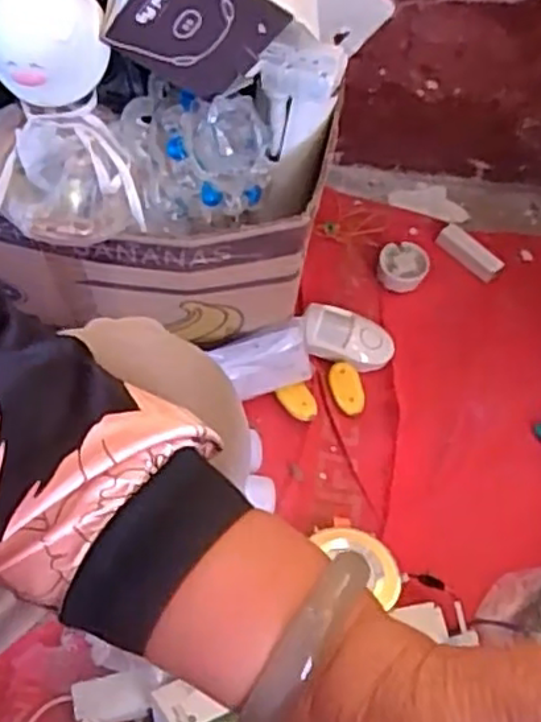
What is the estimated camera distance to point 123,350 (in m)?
0.353

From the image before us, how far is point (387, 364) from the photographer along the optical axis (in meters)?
0.905

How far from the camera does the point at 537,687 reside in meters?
0.218

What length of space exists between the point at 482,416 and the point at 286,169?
14.09 inches

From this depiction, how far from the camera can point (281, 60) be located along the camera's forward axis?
0.629 m

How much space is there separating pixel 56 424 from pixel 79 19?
411 mm

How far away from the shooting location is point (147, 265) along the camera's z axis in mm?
682

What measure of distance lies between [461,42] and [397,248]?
0.237 metres

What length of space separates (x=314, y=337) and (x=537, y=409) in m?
0.252

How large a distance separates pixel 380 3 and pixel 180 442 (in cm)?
53.8

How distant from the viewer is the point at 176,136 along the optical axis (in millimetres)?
625

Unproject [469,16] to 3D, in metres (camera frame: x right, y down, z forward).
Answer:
(0.197, -0.355, 0.825)

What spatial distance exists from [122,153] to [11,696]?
508 mm

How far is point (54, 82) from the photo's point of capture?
1.929 feet

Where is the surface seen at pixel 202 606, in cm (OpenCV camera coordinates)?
(-2.4, 8.1, 25.3)

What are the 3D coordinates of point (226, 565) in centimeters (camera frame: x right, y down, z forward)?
(-1.6, 6.8, 25.7)

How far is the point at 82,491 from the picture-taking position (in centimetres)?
26.4

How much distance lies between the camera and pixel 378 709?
9.02 inches
